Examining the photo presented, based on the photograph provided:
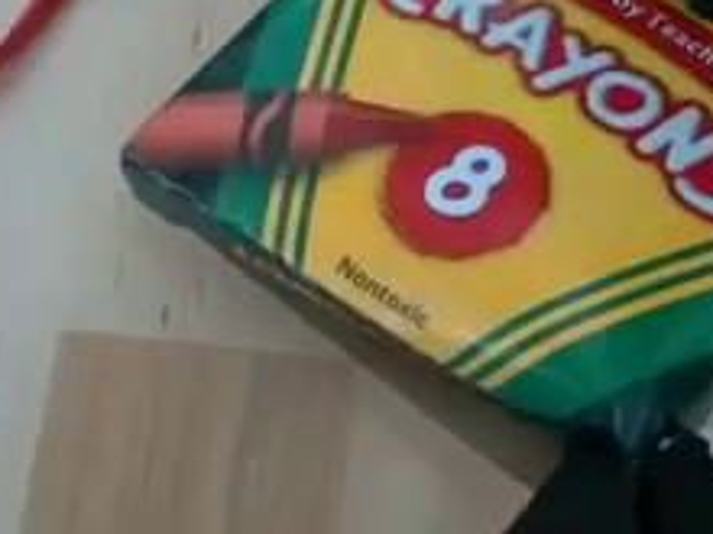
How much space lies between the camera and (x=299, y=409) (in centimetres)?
13.7

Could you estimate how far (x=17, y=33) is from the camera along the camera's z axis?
0.152 m

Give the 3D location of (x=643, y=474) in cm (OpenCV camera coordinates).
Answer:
(2.5, 1.8, 9.0)

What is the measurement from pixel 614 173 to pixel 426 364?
0.029 m

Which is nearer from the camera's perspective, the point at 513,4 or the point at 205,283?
the point at 513,4

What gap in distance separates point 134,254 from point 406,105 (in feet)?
0.155

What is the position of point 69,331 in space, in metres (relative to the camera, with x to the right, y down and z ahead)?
(-0.036, 0.008, 0.142)

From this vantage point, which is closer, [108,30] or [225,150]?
[225,150]

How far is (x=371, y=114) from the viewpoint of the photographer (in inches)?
4.54

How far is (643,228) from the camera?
4.31 inches

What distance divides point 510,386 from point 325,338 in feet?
0.120

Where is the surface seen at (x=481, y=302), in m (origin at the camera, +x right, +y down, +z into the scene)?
(0.013, 0.004, 0.109)

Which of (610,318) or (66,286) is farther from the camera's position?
(66,286)

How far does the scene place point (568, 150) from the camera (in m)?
0.112

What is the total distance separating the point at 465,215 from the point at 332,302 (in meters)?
0.017

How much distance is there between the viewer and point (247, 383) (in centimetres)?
13.8

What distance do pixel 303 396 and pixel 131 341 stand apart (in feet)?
0.077

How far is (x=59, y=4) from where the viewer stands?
0.154 m

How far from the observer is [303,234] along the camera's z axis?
112 millimetres

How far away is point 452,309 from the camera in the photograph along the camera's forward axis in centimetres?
10.9
